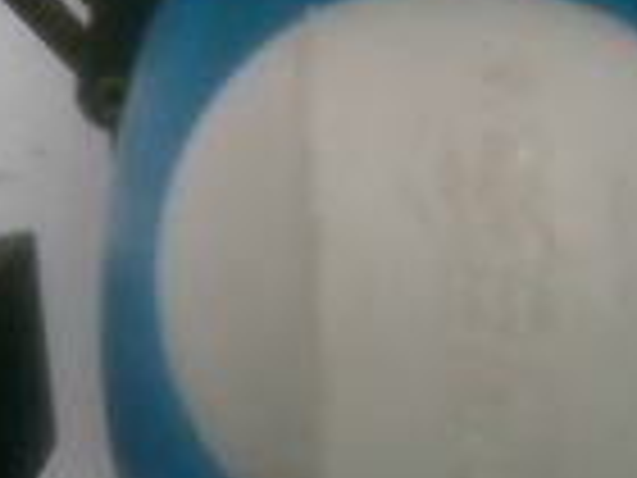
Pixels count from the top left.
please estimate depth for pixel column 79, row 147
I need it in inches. Approx. 11.7 inches
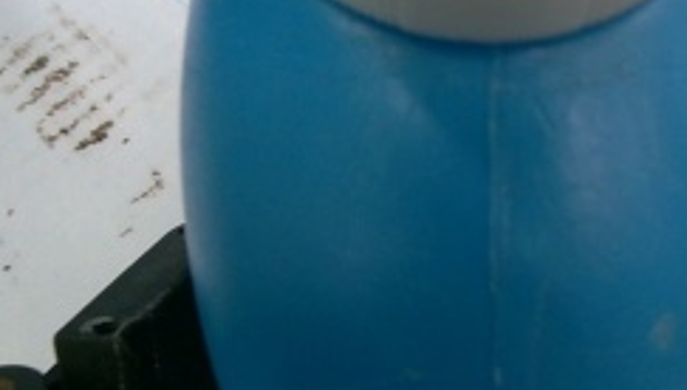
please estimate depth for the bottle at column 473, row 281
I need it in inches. Approx. 2.2 inches
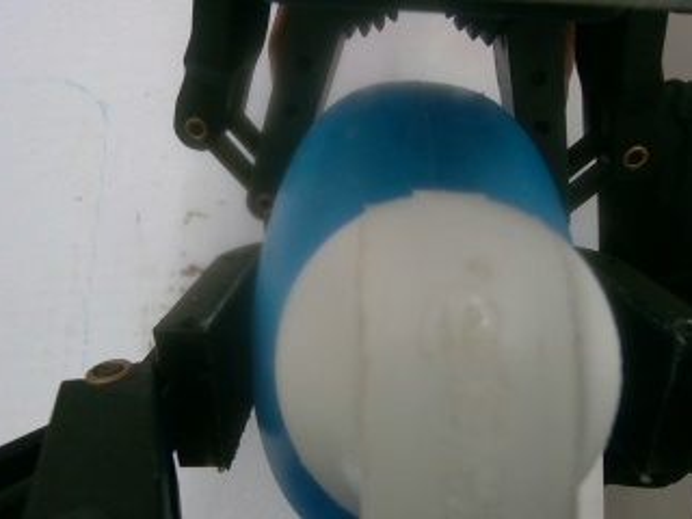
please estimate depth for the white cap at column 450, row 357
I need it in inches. Approx. 2.2 inches
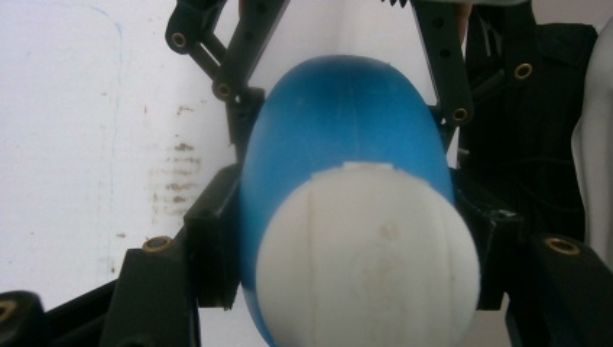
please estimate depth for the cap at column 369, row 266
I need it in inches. Approx. 2.0 inches
